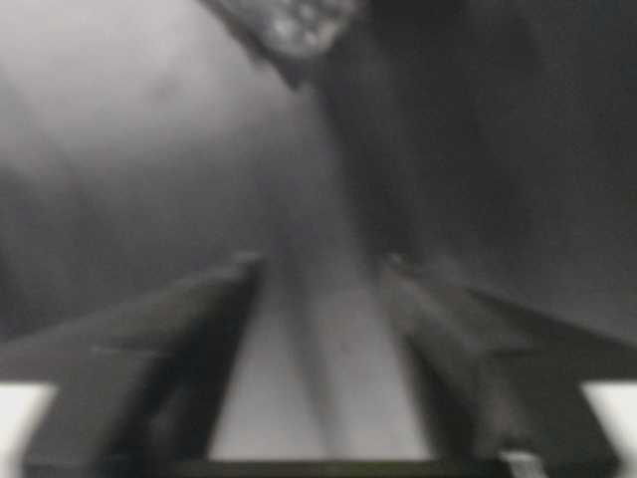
The surface at <539, 60> — depth?
Answer: 0.365 m
depth of the surface at <411, 23>
Answer: 0.382 m
Not the pixel distance, the real one: how far is the surface at <539, 60> from the surface at <475, 66>?
Answer: 0.035 m
Depth to the surface at <130, 279>, please.
Answer: 0.426 m
From this vantage point, how far off is the surface at <279, 83>?
Answer: 0.401 m
What distance separates the surface at <172, 79> from the surface at <130, 279>?
Answer: 0.133 m
